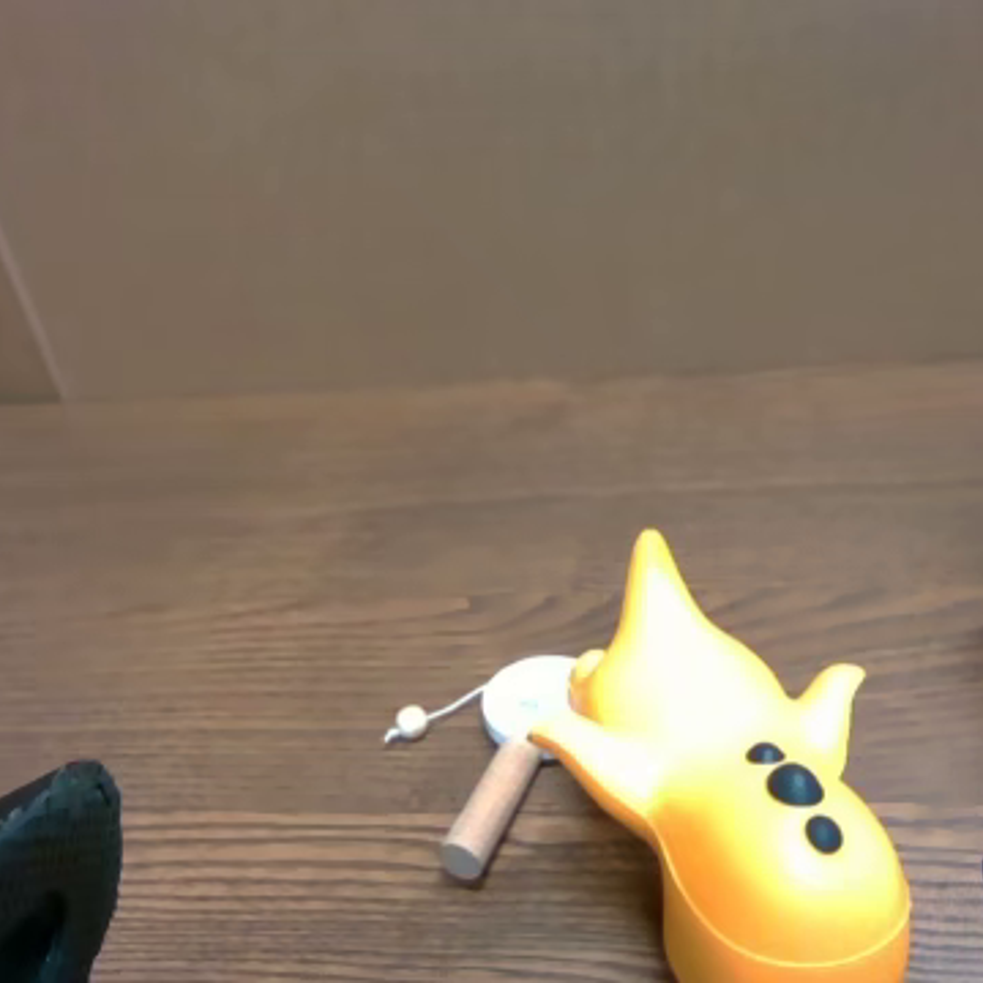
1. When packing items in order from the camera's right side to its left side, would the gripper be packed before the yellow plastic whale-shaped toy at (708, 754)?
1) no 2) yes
1
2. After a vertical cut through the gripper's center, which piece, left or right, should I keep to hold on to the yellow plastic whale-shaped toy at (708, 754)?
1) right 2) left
1
